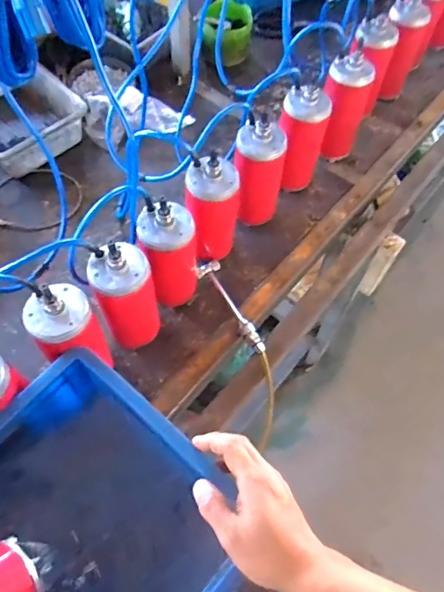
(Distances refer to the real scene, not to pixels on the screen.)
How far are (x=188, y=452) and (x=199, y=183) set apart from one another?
1.151ft

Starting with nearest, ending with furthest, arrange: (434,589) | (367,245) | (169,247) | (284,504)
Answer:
(284,504) < (169,247) < (367,245) < (434,589)

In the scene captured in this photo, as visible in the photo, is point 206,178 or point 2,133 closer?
point 206,178

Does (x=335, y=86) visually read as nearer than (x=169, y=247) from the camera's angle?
No

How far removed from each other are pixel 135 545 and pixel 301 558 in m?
0.235

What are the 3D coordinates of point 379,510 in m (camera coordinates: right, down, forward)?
(0.506, 0.690, 1.440)

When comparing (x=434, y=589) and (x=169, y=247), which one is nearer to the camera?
(x=169, y=247)

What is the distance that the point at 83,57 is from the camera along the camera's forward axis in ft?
2.925

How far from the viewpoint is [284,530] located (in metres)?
0.395

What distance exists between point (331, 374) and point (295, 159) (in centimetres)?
90.2

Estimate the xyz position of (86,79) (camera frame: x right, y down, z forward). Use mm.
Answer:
(-277, -441, 914)

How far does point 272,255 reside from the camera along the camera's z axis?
0.764 m

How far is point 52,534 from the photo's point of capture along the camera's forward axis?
51.1 cm

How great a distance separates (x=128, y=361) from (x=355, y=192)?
0.500 metres

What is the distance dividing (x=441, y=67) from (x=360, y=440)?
3.685ft

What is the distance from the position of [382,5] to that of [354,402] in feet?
3.806

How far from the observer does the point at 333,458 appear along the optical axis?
146.7cm

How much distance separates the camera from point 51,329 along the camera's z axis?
0.502 m

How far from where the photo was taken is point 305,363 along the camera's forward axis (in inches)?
55.97

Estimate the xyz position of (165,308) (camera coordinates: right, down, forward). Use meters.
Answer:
(-0.090, 0.019, 0.710)

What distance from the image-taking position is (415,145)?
0.889 meters

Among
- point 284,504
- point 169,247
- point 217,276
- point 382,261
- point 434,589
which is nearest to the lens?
point 284,504

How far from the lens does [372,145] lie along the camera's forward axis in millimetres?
884
